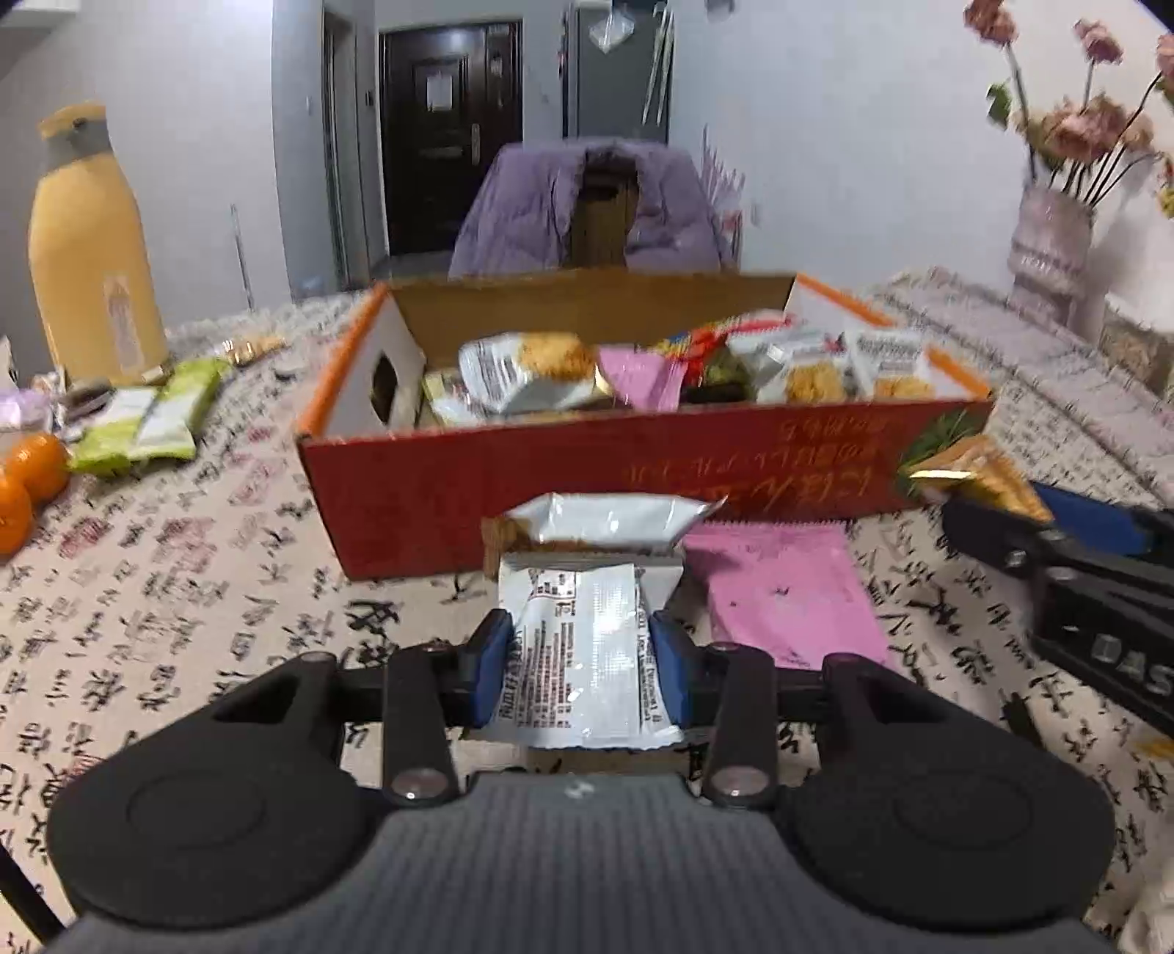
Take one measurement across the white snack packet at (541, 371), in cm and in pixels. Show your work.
Physical size: about 6.2 cm
Opposite edges: (462, 378), (594, 367)
Size in pixels = sqrt((594 - 462)^2 + (378 - 367)^2) = 132 px
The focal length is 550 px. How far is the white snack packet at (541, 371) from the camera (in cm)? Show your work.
Depth = focal length * physical size / size in pixels = 550 * 6.2 / 132 = 25.8 cm
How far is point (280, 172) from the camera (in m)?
2.032
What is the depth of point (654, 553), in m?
0.174
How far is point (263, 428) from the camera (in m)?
0.329
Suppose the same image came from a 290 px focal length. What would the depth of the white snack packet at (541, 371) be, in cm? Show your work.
Depth = focal length * physical size / size in pixels = 290 * 6.2 / 132 = 13.6 cm
